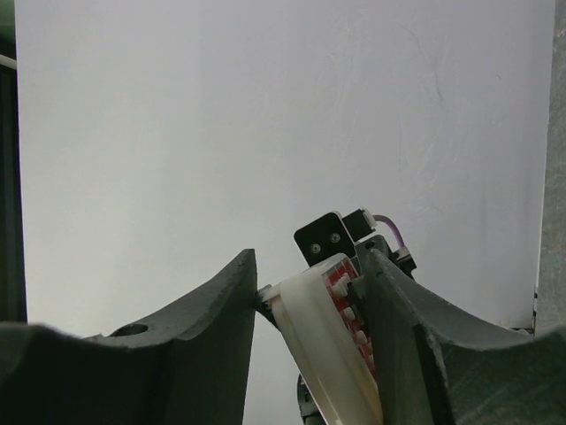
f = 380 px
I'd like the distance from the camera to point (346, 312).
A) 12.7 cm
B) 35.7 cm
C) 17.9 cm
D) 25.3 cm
A

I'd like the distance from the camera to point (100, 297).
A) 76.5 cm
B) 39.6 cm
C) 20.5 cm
A

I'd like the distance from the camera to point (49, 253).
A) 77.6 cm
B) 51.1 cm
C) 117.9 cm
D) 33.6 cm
A

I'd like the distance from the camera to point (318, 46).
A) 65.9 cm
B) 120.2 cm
A

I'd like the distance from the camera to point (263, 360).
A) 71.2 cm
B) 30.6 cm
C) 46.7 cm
A

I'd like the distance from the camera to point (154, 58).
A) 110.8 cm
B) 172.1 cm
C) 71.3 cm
C

